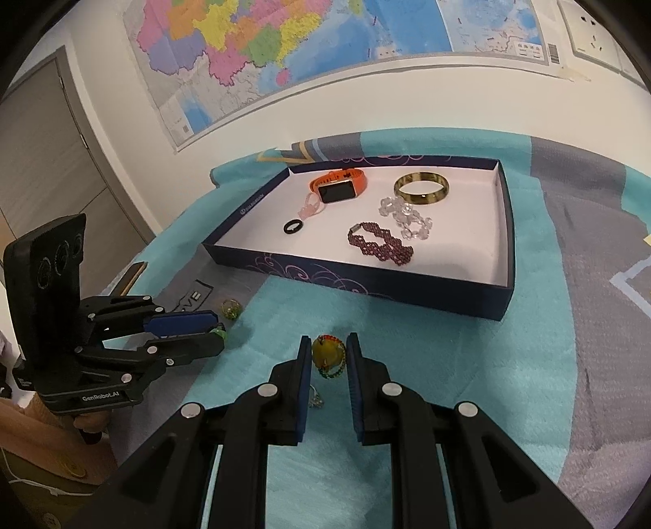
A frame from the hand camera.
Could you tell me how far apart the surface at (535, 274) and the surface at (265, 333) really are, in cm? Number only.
21.1

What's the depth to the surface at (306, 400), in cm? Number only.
8.0

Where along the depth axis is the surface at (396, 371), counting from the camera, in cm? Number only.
12.8

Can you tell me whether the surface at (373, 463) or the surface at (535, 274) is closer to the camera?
surface at (373, 463)

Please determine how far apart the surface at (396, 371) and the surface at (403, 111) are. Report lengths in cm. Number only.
34.3

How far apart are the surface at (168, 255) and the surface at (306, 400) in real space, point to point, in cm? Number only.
39.3

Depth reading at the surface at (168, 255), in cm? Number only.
36.6

